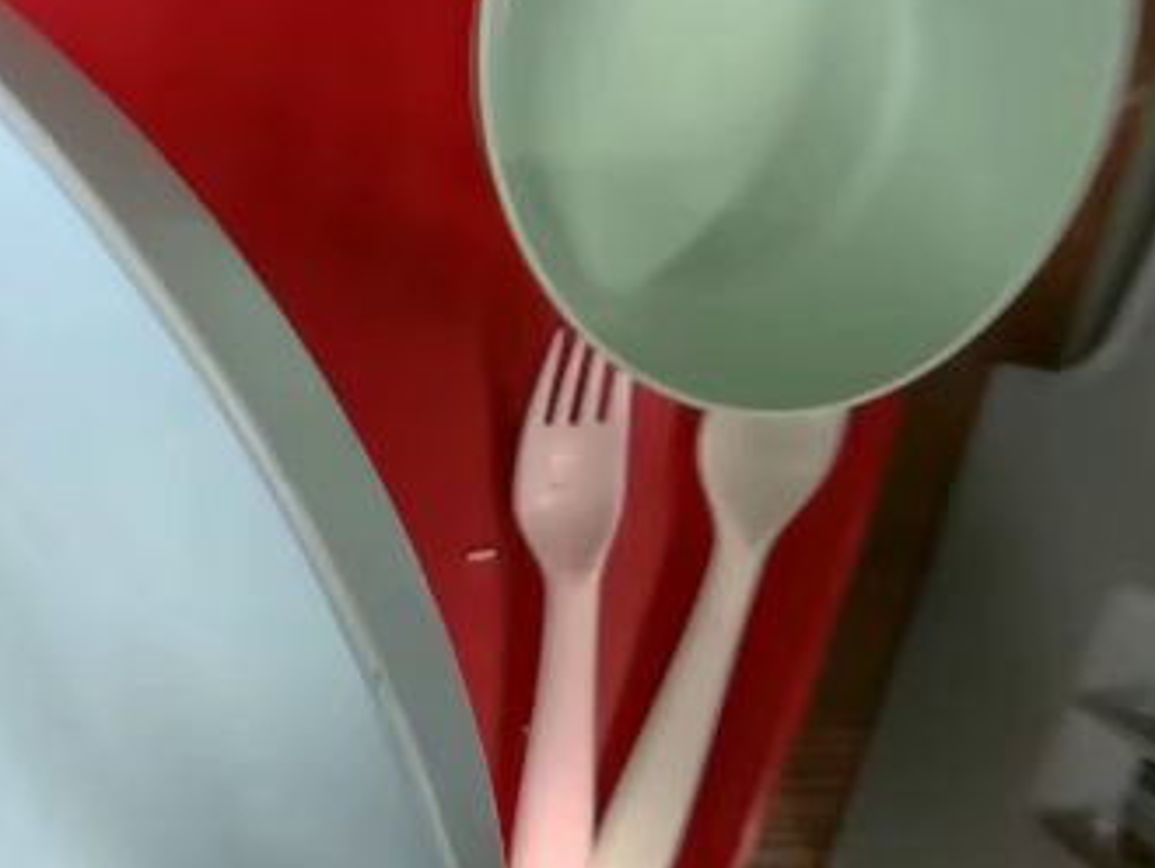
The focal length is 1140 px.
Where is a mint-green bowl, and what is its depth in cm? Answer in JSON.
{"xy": [799, 99], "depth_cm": 23.9}
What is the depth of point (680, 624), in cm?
27.9
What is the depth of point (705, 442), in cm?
25.7
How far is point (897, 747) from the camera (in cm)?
30.8
